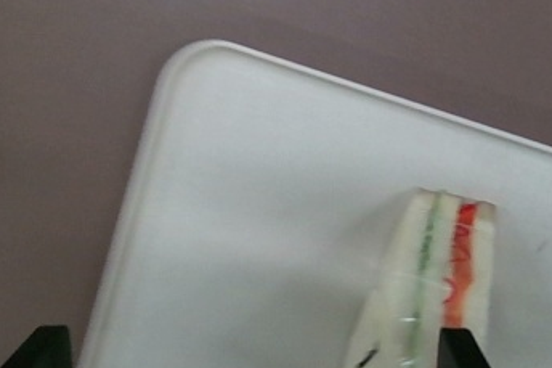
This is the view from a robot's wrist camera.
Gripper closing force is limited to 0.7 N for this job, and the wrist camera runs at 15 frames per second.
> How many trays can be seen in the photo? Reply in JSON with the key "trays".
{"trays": 1}
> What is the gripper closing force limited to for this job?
The gripper closing force is limited to 0.7 N.
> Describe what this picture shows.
A wedge-shaped sandwich with green and red filling sits on a white tray on a brownish surface, with dark gripper fingertips at the bottom edge.
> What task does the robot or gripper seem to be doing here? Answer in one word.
Grasping
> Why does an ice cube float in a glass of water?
Ice floats because it is less dense than liquid water.
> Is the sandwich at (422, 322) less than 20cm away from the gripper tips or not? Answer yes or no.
yes
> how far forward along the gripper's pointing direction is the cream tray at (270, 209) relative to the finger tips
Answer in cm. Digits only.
20.4
